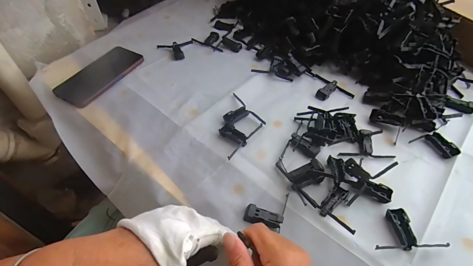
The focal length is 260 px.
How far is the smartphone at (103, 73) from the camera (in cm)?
50.9
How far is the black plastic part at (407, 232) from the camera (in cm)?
32.2
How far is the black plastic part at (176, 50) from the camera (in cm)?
56.4
